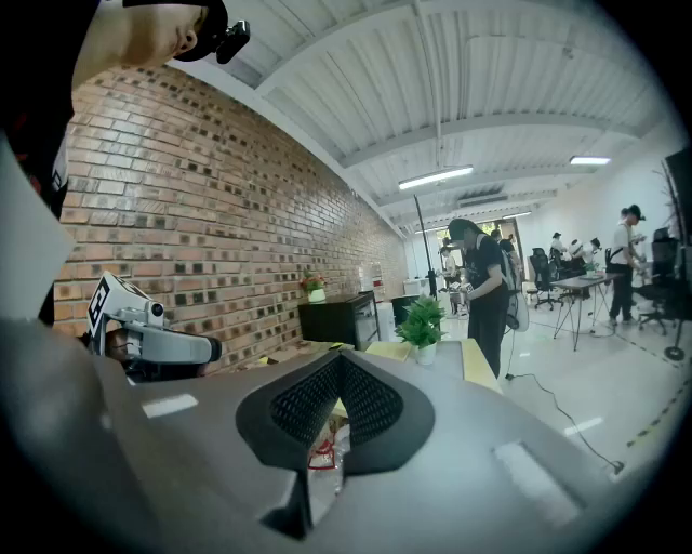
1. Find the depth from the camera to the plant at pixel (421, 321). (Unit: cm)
~63.4 centimetres
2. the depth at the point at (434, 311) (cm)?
~63.7 centimetres
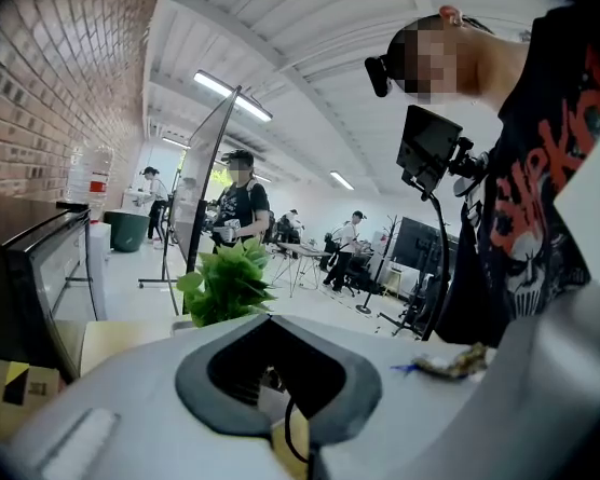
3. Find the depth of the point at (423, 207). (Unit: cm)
~378.7 centimetres
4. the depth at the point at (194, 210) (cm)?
~63.6 centimetres
